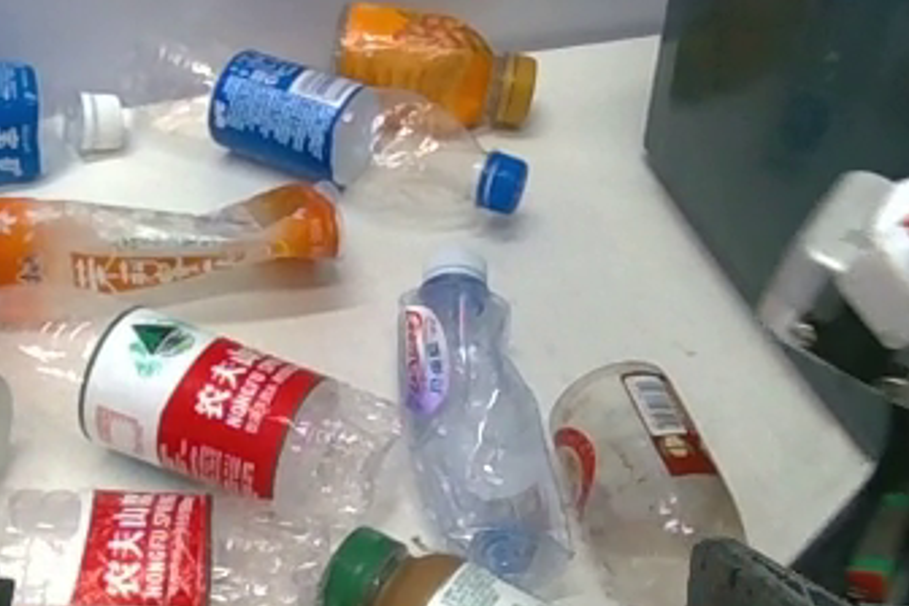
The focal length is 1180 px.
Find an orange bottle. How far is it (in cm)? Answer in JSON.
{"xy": [404, 50], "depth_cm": 65.4}
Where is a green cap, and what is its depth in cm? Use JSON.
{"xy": [363, 558], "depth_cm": 44.2}
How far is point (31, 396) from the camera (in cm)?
50.8
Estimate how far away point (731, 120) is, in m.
0.578
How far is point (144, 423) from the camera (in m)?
0.477
